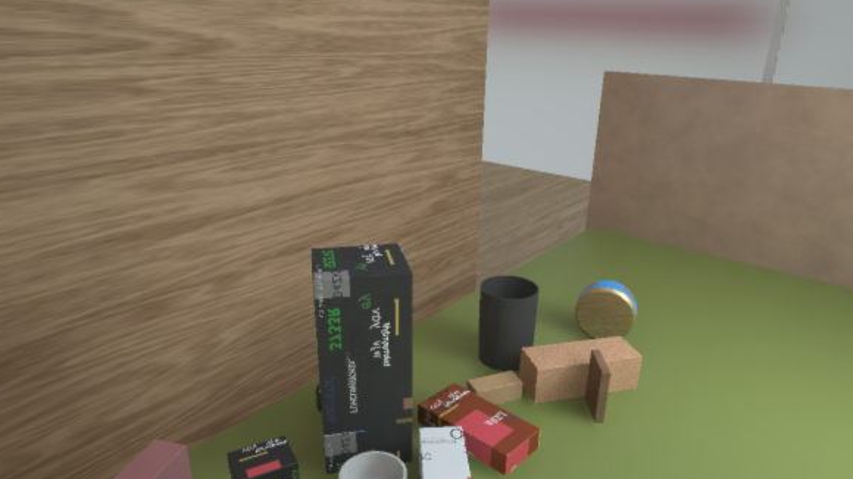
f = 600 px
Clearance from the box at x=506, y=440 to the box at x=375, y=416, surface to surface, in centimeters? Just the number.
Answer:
1.8
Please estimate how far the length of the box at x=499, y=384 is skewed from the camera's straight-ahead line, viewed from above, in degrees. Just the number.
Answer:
69
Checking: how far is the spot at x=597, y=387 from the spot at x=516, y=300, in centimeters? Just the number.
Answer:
14.3
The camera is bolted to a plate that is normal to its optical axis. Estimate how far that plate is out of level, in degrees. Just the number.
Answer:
70
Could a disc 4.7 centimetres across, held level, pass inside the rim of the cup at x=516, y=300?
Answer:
yes
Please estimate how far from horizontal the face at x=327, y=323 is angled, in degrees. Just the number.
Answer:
90
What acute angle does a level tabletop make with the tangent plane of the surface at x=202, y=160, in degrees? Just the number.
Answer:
90
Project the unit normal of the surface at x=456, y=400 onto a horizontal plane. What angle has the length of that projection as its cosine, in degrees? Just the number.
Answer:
90
